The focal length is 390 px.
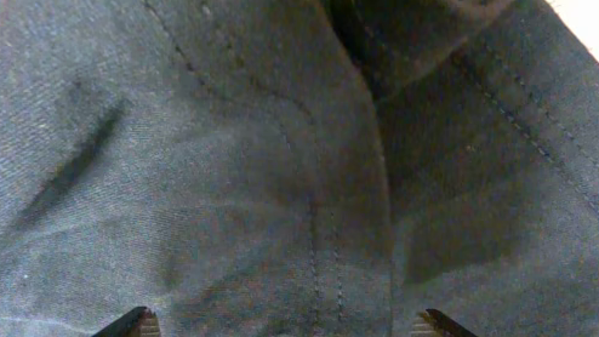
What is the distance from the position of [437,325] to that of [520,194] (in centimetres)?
4.1

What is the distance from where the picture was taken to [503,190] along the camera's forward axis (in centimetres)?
10.0

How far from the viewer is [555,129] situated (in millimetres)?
94

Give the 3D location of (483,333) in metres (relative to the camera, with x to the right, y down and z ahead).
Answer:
(0.052, 0.047, 0.111)

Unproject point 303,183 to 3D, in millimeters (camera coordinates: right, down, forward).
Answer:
(1, 4, 109)

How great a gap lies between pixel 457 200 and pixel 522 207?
1.5 centimetres

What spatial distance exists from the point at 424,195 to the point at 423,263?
0.066 ft

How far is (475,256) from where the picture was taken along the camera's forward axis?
106 mm

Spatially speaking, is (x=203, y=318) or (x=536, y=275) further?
(x=203, y=318)

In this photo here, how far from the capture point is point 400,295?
113 mm

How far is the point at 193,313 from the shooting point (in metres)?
0.129

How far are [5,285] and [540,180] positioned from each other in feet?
0.585

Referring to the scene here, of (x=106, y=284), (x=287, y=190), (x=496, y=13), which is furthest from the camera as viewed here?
(x=106, y=284)

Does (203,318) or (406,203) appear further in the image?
(203,318)

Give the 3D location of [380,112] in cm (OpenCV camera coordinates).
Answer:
(2.0, -1.4, 9.9)

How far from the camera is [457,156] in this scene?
100 millimetres

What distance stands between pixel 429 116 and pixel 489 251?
1.56 inches

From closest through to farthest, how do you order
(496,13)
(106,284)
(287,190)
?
(496,13) < (287,190) < (106,284)

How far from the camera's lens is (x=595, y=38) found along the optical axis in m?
0.088

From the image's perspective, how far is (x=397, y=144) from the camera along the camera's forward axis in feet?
0.332

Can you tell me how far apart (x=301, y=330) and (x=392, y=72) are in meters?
0.081

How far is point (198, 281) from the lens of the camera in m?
0.124

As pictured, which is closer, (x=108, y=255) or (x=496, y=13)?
(x=496, y=13)
